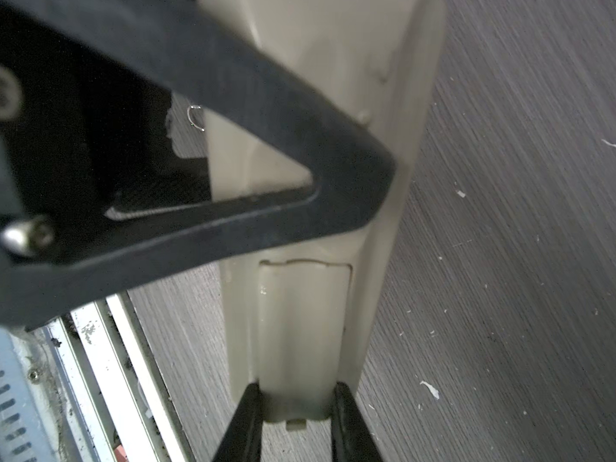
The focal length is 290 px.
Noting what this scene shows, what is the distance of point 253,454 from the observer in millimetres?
71

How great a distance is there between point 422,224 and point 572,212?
107mm

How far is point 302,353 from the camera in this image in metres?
0.079

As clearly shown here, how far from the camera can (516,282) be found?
8.47 inches

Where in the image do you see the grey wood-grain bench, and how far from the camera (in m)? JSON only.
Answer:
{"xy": [550, 284], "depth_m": 0.215}

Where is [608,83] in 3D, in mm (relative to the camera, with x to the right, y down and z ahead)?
(220, -102, 223)

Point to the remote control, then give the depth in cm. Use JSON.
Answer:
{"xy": [304, 311], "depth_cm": 7.4}

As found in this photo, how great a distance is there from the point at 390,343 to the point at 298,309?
0.538 ft

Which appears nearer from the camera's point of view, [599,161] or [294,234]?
[294,234]

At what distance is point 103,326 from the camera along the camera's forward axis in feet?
0.716

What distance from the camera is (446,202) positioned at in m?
0.219

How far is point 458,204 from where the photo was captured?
219mm

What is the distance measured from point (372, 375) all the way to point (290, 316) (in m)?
0.167

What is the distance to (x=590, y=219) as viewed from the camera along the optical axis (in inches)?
8.55

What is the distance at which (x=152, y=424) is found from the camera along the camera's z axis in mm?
217

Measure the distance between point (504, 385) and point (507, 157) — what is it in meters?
0.153

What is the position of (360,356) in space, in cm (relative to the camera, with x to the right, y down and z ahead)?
(1.5, 3.5, 8.7)

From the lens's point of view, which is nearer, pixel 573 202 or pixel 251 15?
pixel 251 15
